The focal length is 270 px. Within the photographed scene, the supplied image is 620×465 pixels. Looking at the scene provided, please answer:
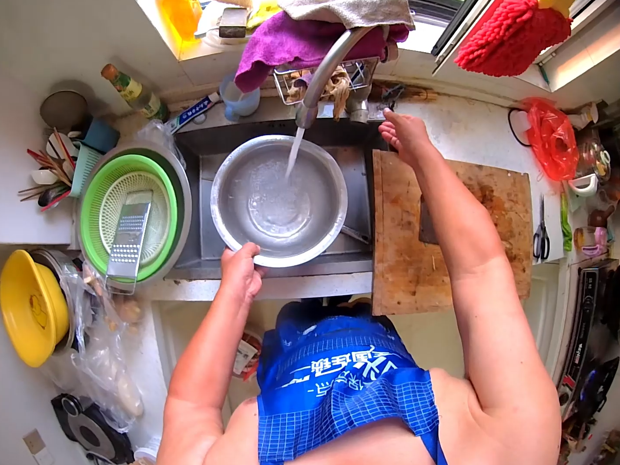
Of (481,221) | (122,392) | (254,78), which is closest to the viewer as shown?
(481,221)

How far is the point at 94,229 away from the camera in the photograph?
0.53 meters

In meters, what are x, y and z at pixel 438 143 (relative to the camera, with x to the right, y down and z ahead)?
(0.350, -0.235, 0.638)

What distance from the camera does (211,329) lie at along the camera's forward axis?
1.289 ft

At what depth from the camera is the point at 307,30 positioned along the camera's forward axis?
1.151ft

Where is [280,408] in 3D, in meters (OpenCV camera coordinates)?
(-0.029, 0.201, 0.259)

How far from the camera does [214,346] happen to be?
1.257 feet

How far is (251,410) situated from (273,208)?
40.6cm

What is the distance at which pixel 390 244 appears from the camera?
0.60 metres

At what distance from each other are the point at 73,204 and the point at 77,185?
0.276 ft

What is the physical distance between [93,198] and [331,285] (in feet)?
2.07

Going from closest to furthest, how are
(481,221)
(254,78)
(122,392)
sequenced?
(481,221)
(254,78)
(122,392)

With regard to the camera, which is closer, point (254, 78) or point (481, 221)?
point (481, 221)

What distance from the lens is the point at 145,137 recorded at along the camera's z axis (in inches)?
20.96

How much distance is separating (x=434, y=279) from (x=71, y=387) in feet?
3.58

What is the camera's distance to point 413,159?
43.1 cm

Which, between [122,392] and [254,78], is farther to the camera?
[122,392]

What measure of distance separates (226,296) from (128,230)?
33.6cm

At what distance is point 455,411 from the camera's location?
195mm

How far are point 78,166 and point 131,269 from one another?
12.37 inches

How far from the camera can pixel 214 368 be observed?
1.201 ft

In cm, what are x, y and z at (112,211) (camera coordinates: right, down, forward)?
(-51.1, -5.6, 56.2)

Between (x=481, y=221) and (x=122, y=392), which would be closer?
(x=481, y=221)
